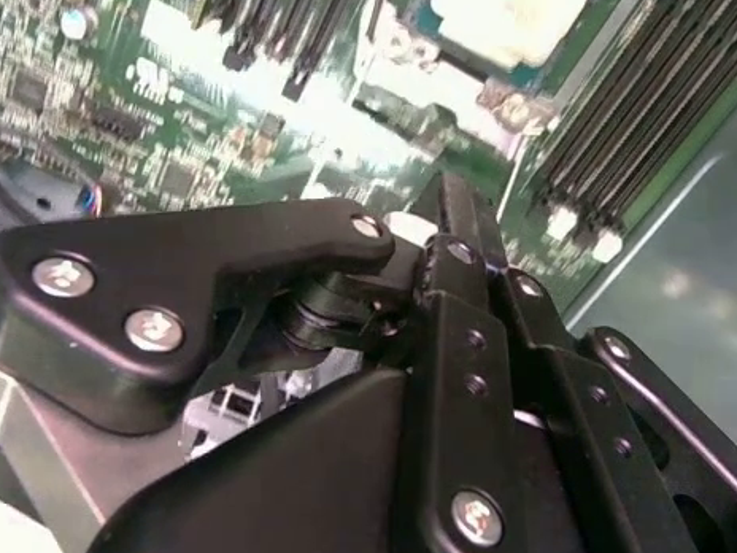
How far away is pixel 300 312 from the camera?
0.109 m

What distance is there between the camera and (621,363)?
11.3cm

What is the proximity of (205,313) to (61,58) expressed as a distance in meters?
0.191

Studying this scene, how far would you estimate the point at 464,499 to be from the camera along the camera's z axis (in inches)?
2.54

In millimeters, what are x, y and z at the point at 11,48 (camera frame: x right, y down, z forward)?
(-125, -80, 224)

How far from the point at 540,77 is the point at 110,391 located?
0.183 metres

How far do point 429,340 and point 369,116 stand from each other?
154 millimetres

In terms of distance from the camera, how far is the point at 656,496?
0.078 meters

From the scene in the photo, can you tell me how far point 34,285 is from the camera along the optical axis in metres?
0.068

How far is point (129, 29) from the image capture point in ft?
0.710

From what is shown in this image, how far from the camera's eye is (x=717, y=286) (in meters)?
0.190

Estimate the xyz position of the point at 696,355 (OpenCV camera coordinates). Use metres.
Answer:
(0.100, 0.024, 0.186)

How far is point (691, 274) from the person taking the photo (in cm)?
20.3

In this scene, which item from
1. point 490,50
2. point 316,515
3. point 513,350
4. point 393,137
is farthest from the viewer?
point 393,137

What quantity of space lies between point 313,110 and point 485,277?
5.11 inches

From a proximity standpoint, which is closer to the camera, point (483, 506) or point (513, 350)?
point (483, 506)

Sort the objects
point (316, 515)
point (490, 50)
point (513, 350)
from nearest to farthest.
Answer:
1. point (316, 515)
2. point (513, 350)
3. point (490, 50)

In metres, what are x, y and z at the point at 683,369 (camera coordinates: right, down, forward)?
(0.098, 0.029, 0.189)

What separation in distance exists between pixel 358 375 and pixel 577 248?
18.5cm

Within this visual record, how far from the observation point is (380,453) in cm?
7.5

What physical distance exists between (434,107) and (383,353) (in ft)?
0.450

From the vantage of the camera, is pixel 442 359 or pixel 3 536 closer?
pixel 442 359
